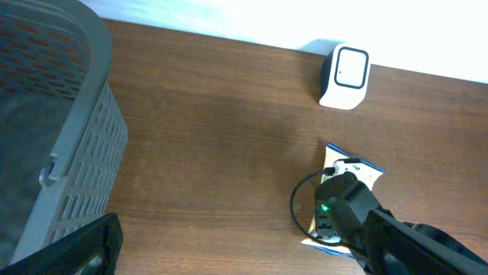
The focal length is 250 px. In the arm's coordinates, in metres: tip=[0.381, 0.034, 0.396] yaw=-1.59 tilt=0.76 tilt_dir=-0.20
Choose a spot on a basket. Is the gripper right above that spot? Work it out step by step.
Basket: at (41, 33)
Spot straight below the gripper: (208, 214)
Gap right in the picture ~ -0.214 m
Gap up in the picture ~ 0.206 m
Picture right, in the arm's axes = (cos(yaw), sin(yaw)) = (cos(-1.59), sin(-1.59)) = (-0.019, -1.000)
Picture up, in the arm's axes = (-sin(yaw), cos(yaw)) = (1.000, -0.019)
Move = gap right * picture right + gap up * picture up = -0.214 * (-0.019, -1.000) + 0.206 * (1.000, -0.019) = (0.210, 0.210) m
New position = tip + move = (0.381, 0.034) + (0.210, 0.210) = (0.591, 0.244) m
Distance to move = sqrt(0.210**2 + 0.210**2) = 0.297 m
Lined up (within 0.02 m)? 0.297 >= 0.02, so no
